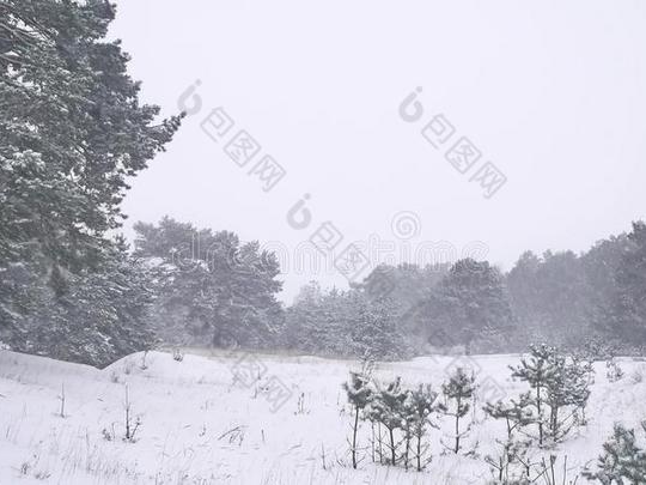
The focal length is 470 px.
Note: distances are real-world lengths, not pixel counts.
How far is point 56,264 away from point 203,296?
25.3 m

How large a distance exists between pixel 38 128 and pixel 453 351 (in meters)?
47.9

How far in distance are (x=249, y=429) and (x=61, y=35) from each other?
10.0 m

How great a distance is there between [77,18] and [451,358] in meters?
34.1

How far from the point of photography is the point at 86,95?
11.5 metres

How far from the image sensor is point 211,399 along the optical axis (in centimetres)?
1213

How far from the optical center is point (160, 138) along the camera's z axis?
13353 millimetres

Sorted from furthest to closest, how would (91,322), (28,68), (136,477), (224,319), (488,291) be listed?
(488,291) → (224,319) → (91,322) → (28,68) → (136,477)

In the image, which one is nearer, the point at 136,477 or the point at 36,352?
the point at 136,477

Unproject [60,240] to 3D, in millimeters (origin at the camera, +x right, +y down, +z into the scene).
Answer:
(-5689, -51, 10284)

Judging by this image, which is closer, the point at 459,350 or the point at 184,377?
the point at 184,377

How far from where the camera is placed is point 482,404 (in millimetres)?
14405

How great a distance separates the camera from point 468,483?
286 inches

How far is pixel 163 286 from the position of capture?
37066 mm

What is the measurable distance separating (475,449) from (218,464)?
200 inches

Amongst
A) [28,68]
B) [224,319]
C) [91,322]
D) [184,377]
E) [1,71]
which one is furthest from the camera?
[224,319]

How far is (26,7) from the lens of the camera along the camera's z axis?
10.7 m

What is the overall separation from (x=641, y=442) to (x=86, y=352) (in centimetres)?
2496

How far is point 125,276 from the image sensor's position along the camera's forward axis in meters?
27.0

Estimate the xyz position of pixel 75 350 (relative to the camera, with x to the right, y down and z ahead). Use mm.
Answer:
(-12467, 5443, 23932)

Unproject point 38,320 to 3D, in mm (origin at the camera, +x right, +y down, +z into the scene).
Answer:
(-14882, 4081, 24898)

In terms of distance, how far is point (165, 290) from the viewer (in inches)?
1460

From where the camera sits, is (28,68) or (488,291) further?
(488,291)
